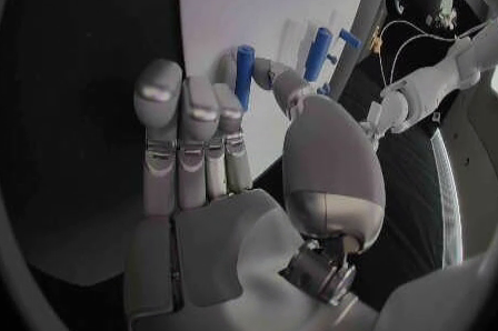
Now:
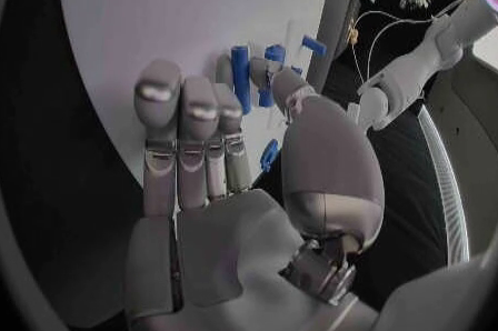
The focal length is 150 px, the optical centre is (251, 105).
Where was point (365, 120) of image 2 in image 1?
[385, 121]
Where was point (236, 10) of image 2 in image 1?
out of view
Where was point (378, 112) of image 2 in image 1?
[398, 116]
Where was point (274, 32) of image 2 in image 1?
[321, 15]
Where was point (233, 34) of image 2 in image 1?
[295, 6]
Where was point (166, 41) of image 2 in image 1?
out of view
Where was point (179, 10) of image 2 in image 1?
out of view
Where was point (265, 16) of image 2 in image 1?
out of view
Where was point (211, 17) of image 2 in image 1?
out of view
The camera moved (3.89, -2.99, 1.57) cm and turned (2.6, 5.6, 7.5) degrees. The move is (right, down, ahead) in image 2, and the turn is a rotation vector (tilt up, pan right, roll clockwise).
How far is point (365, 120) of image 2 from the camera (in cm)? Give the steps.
Same point in image 1: (385, 121)
Lens distortion: too large to triangulate
Depth by eye ≈ 33.7 cm
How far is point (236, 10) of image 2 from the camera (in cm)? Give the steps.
Same point in image 1: out of view, so can't triangulate
Depth by eye ≈ 12.7 cm
